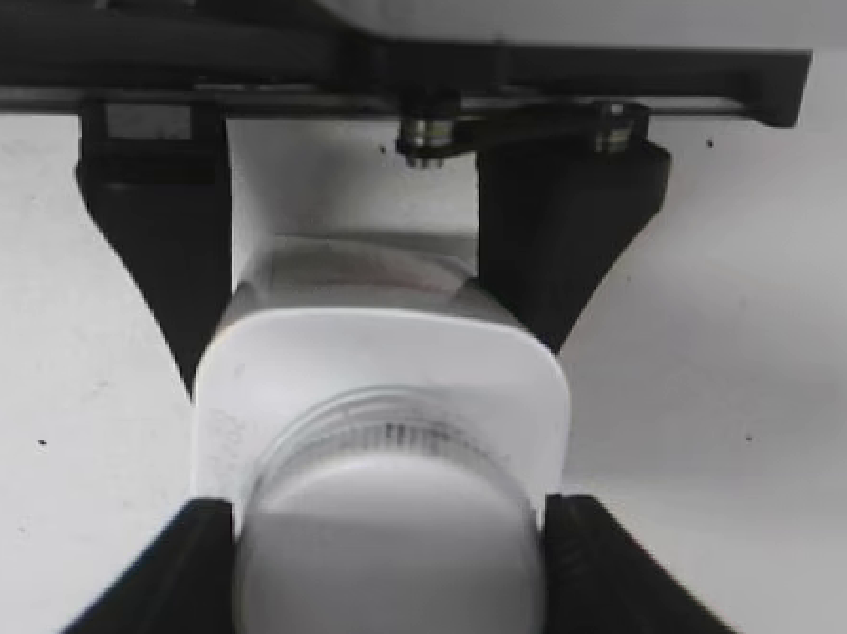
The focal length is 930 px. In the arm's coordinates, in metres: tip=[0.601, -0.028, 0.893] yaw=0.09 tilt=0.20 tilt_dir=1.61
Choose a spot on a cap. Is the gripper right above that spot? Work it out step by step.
Cap: pixel (388, 619)
Spot straight below the gripper: (392, 568)
Gap right in the picture ≈ 0.000 m
Gap up in the picture ≈ -0.003 m
Picture right, in the arm's axes = (cos(yaw), sin(yaw)) = (cos(0.09), sin(0.09)) = (0.996, 0.090)
Picture up, in the arm's axes = (-sin(yaw), cos(yaw)) = (-0.090, 0.996)
Move = gap right * picture right + gap up * picture up = 0.000 * (0.996, 0.090) + (-0.003) * (-0.090, 0.996) = (0.000, -0.003) m
Target = tip + move = (0.601, -0.028) + (0.000, -0.003) = (0.601, -0.031) m
Distance to move = sqrt(0.000^2 + (-0.003)^2) = 0.003 m
Lined up (within 0.02 m)? 0.003 < 0.02, so yes
